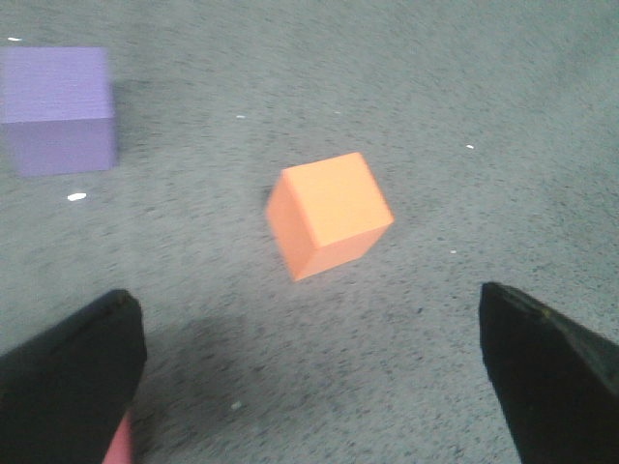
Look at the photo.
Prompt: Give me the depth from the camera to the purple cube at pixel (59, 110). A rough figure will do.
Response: I'd estimate 282mm.

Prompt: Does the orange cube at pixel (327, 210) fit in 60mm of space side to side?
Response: No

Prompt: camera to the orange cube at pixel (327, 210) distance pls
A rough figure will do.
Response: About 302mm.

